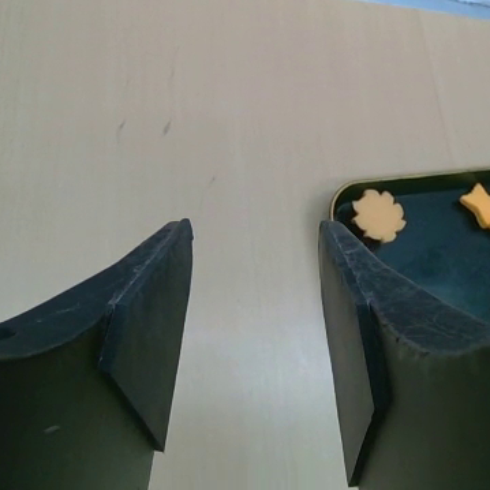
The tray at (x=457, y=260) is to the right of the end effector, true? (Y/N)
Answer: Y
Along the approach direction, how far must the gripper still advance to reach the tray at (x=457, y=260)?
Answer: Roughly 134 millimeters.
